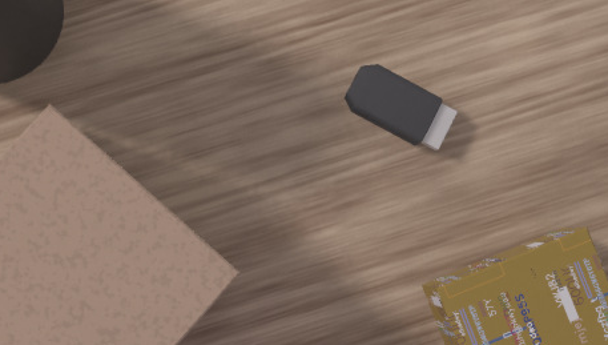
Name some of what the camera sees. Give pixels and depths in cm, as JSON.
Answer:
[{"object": "plug", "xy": [399, 107], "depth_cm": 43.7}, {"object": "box", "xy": [69, 271], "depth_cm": 35.4}]

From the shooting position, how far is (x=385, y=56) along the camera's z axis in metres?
0.453

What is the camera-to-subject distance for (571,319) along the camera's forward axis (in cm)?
42.2

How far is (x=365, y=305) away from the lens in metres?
0.444

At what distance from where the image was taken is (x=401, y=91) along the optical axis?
1.435 feet

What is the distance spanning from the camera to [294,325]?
0.440m

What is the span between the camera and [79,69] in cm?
43.8

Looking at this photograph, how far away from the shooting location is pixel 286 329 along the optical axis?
43.9cm
